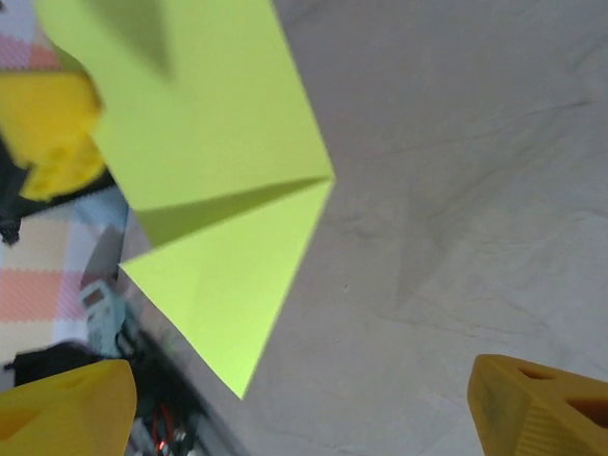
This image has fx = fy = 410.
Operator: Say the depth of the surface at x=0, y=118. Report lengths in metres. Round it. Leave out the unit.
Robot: 0.14
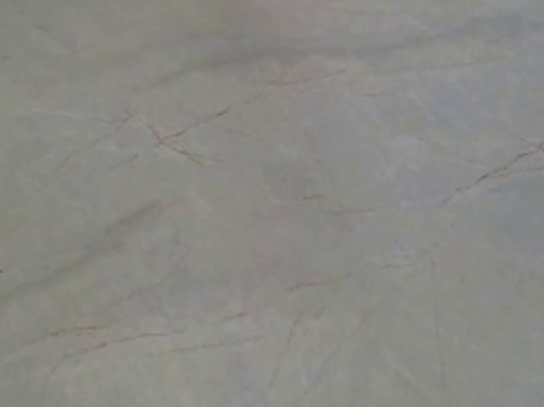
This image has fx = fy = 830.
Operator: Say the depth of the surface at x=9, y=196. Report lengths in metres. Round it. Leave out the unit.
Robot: 0.21
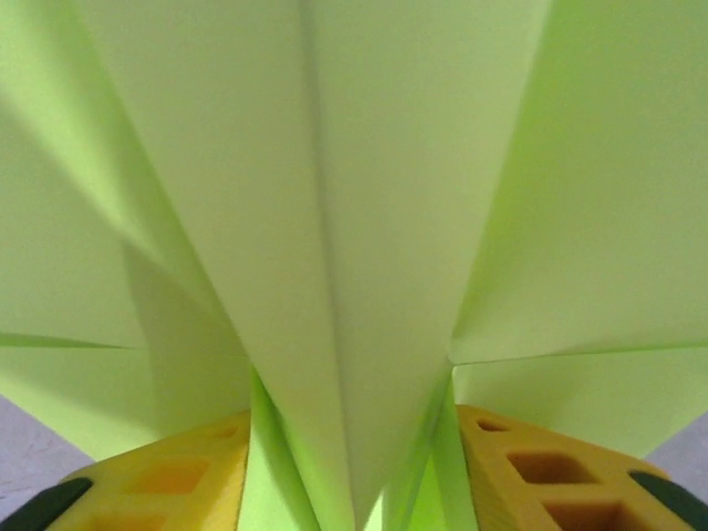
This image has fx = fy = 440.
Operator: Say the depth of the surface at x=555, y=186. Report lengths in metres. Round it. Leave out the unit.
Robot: 0.07
